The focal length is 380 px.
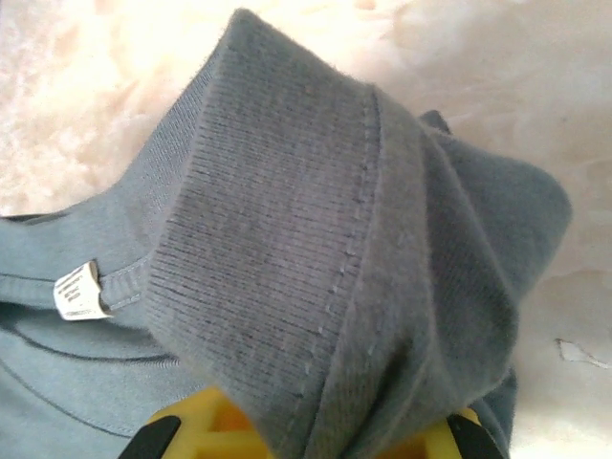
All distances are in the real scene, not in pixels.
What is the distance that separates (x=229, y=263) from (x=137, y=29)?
0.342 meters

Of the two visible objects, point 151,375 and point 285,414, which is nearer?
point 285,414

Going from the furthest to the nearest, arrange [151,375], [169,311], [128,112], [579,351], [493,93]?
[128,112] → [493,93] → [579,351] → [151,375] → [169,311]

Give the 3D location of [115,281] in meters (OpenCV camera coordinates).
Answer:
(-0.053, 0.013, 0.104)

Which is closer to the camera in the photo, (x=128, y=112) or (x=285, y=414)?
(x=285, y=414)

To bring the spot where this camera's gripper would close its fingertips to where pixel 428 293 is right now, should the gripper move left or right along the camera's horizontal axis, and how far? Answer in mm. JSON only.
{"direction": "right", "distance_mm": 18}

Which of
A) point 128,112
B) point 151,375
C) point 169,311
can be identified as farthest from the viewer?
point 128,112

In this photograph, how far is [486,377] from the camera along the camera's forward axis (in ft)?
0.230

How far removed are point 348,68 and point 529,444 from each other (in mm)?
186

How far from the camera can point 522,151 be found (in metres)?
0.150

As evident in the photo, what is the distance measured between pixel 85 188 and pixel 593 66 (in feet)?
1.193

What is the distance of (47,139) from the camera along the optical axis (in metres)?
0.390

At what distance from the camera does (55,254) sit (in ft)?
0.382

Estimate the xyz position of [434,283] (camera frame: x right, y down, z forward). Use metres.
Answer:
(0.022, 0.009, 0.065)

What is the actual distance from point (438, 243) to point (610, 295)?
109mm

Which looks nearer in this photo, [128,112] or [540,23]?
[540,23]

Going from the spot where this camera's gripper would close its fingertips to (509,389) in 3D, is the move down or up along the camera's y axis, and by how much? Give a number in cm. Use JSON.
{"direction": "down", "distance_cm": 2.2}

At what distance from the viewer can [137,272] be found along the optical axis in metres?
0.100

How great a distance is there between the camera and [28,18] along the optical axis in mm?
450

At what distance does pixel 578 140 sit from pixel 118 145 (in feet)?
1.031

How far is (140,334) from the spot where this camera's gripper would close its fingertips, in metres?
0.053

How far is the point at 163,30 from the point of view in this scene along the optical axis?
0.965ft

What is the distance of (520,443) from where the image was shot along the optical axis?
0.458ft

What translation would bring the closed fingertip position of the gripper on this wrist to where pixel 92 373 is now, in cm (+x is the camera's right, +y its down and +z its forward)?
(-6.9, 0.9, 2.5)

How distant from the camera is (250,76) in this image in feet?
0.184

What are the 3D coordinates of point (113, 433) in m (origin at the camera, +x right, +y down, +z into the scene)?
(-0.064, 0.066, 0.123)
